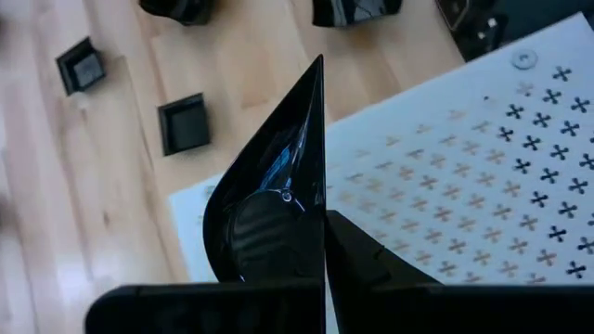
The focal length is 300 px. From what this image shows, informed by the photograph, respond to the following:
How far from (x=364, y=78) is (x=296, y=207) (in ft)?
0.766

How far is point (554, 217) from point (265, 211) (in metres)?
0.125

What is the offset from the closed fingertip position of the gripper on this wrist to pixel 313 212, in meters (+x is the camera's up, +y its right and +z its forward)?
(0.004, -0.005, -0.004)

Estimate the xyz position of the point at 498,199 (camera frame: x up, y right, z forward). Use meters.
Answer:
(-0.014, 0.090, 0.135)

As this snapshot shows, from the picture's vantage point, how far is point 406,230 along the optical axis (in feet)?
0.472

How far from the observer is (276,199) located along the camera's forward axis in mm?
119

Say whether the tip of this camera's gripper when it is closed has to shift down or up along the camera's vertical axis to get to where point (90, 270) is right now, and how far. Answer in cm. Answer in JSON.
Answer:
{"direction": "down", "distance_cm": 10.7}

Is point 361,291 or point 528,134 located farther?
point 528,134

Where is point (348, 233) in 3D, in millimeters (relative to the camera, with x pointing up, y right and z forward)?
(-18, 14, 85)

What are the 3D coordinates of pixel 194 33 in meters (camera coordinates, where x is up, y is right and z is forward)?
(0.167, -0.129, 0.367)

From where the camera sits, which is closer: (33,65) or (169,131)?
(169,131)

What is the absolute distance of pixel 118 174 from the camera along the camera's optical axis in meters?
0.375

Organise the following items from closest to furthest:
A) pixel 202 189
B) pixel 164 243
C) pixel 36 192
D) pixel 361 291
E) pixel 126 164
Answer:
1. pixel 361 291
2. pixel 202 189
3. pixel 164 243
4. pixel 126 164
5. pixel 36 192

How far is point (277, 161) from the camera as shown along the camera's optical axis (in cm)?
12.2

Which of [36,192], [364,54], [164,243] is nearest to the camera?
[364,54]

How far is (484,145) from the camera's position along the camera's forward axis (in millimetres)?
139

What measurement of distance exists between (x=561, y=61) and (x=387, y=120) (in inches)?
3.10

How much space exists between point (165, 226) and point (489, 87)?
0.341 metres

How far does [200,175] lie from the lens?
0.346 m

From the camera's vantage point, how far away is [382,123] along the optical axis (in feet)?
0.496

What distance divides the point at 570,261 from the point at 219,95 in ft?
1.087

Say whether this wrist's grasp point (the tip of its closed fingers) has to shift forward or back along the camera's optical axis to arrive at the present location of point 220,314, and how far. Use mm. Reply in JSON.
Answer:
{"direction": "back", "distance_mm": 73}

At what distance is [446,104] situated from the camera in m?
0.144

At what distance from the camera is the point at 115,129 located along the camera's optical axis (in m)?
0.383

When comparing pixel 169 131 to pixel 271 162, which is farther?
pixel 169 131

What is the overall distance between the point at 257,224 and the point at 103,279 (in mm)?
351

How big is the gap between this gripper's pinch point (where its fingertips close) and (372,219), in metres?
0.047
